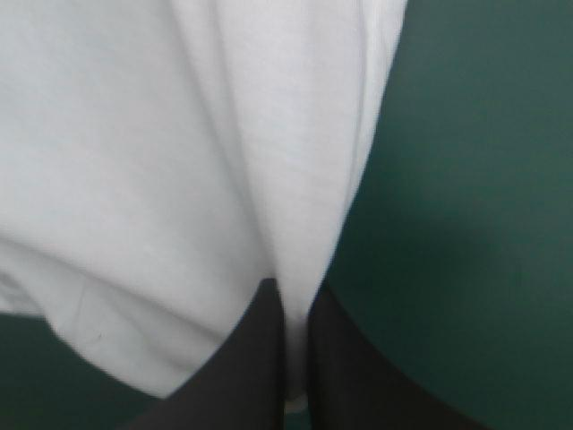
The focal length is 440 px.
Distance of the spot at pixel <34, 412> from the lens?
Its depth is about 19.6 cm.
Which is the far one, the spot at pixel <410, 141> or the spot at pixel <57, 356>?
Probably the spot at pixel <57, 356>.
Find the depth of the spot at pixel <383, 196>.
The spot at pixel <383, 196> sits about 16.4 cm away.
